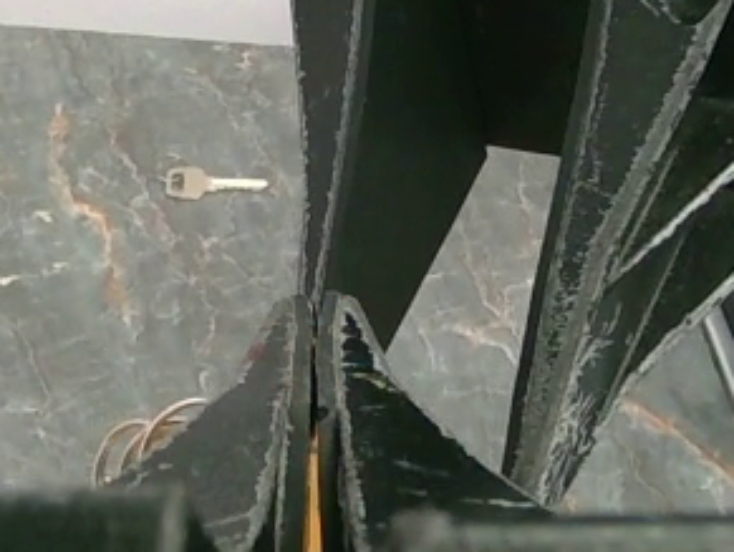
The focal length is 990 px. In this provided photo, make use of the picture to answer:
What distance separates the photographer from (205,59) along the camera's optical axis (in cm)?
60.3

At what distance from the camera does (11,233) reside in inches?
18.48

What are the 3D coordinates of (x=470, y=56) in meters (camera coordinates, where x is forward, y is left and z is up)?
(0.193, -0.020, 0.043)

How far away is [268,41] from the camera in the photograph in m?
0.674

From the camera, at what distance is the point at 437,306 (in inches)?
18.24

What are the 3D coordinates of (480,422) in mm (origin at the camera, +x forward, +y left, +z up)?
(417, -46, -60)

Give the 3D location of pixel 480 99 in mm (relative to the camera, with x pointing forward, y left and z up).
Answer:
(201, -23, 36)

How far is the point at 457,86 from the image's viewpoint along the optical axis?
192 millimetres

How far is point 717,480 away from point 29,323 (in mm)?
295

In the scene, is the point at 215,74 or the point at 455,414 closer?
the point at 455,414

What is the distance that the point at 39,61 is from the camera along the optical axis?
0.582 meters

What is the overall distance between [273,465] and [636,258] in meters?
0.083

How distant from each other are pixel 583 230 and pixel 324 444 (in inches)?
2.44

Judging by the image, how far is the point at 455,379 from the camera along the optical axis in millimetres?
432

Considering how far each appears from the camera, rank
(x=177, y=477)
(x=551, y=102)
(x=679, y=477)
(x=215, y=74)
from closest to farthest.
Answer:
(x=177, y=477), (x=551, y=102), (x=679, y=477), (x=215, y=74)

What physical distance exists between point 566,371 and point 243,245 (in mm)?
348

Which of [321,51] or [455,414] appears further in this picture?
[455,414]

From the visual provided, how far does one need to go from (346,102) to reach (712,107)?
6.2cm

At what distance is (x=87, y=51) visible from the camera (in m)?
0.598

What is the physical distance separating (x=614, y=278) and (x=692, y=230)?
3.6 cm

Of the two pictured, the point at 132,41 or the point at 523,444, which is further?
the point at 132,41

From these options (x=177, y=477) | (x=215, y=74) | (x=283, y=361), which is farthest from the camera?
(x=215, y=74)

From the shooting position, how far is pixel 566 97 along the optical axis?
7.54 inches
